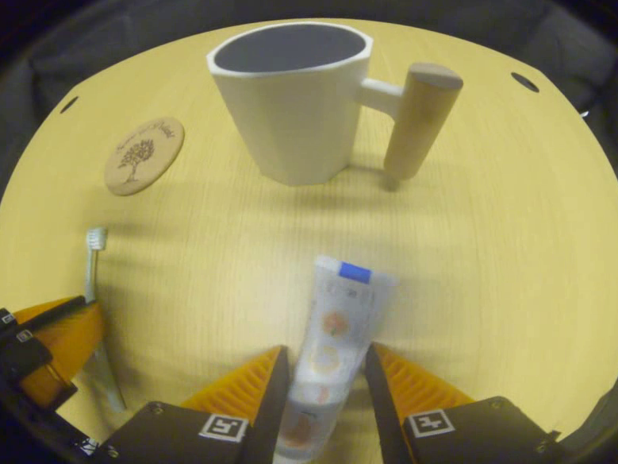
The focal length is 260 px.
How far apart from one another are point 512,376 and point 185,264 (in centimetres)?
26.8

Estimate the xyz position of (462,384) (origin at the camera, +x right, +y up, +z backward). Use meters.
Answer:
(0.107, -0.120, -0.124)

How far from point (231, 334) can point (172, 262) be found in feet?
0.23

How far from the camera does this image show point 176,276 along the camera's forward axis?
0.16 metres

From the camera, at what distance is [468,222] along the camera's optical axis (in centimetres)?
16.1

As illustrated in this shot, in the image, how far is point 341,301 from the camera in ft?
0.44

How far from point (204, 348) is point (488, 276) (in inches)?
8.12

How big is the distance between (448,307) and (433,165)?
0.12 m

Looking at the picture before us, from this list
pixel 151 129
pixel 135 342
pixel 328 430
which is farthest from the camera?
pixel 151 129

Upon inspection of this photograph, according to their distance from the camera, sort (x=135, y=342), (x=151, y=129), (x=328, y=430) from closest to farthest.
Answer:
(x=328, y=430) → (x=135, y=342) → (x=151, y=129)

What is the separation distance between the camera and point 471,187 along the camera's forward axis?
0.17 meters

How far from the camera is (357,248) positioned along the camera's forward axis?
0.16 meters

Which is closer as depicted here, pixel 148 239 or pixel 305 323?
pixel 305 323

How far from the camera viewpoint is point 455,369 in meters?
0.13

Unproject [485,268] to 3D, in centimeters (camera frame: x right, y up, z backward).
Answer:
(12.6, -2.8, -14.9)

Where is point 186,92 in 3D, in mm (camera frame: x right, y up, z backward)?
(-136, 176, -218)

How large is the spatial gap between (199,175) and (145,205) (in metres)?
0.05

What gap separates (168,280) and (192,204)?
0.07 meters

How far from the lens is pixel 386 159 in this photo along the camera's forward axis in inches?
5.48

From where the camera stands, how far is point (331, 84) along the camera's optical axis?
0.291ft

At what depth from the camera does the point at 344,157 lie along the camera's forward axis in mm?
161

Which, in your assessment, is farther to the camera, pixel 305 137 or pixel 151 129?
pixel 151 129

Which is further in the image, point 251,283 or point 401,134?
point 251,283
